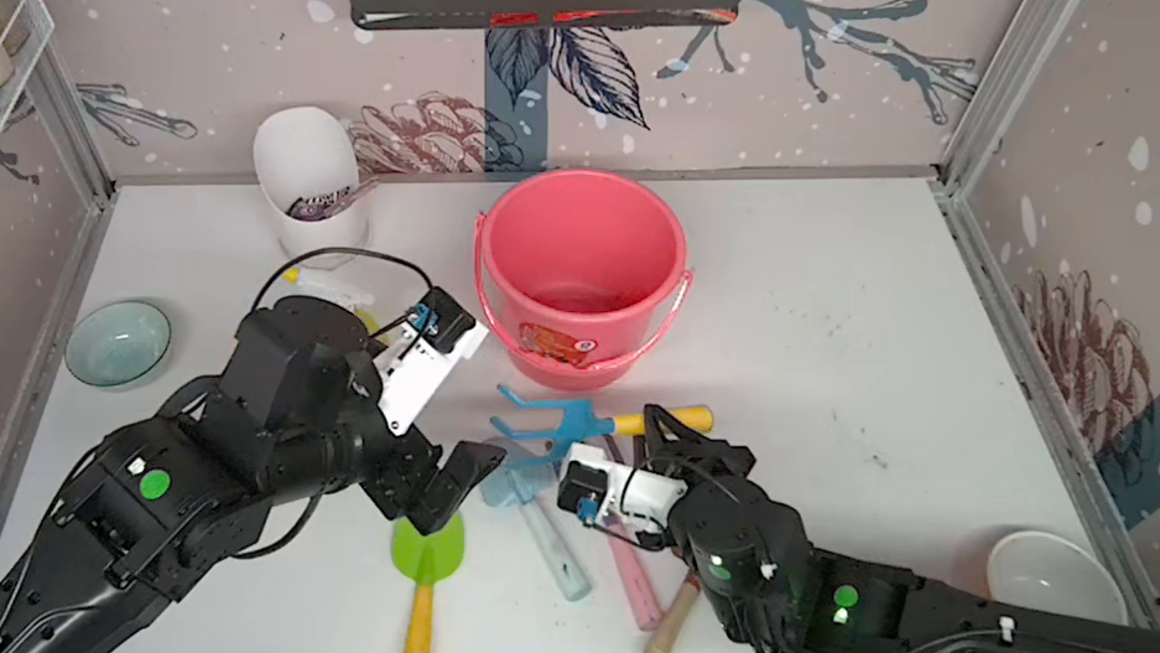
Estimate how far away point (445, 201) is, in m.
1.247
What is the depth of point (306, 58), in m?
1.155
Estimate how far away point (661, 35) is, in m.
1.140
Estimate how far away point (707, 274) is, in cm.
113.7
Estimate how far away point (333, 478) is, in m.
0.555
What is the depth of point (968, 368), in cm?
104.4
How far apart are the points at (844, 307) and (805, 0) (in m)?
0.381
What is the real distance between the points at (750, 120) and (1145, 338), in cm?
51.8
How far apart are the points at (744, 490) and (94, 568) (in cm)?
39.3
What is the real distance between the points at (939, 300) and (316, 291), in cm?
74.8
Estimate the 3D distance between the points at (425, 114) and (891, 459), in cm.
70.6
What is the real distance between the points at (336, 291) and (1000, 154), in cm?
90.4
